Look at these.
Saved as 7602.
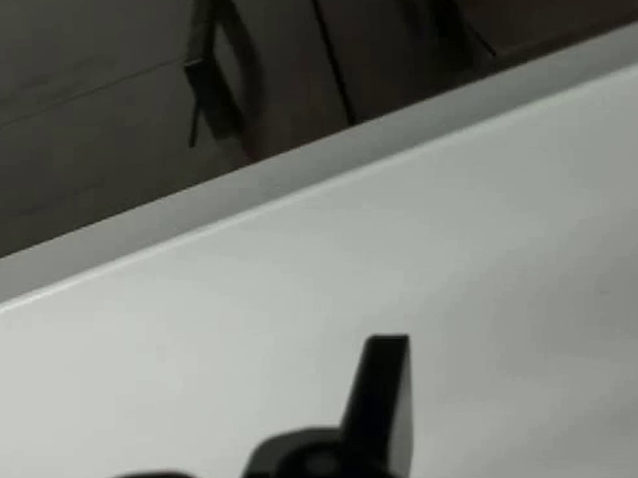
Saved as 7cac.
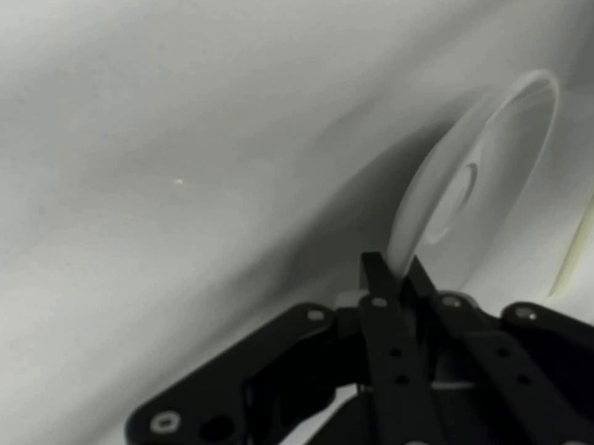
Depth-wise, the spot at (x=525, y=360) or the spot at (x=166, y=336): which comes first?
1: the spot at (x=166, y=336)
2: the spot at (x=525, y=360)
2
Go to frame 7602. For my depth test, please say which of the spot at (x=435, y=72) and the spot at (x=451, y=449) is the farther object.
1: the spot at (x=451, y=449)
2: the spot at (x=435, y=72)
2
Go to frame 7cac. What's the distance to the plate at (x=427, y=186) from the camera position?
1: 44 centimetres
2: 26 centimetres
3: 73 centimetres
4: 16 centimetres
4
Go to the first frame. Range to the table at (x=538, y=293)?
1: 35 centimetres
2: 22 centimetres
1
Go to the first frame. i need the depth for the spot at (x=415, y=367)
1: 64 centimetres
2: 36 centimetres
2
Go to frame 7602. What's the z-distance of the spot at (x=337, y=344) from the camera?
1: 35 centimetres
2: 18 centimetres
1
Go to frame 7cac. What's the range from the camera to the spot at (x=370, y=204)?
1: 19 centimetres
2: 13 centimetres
1
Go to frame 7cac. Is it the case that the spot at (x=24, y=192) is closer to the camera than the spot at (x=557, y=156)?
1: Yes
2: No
1
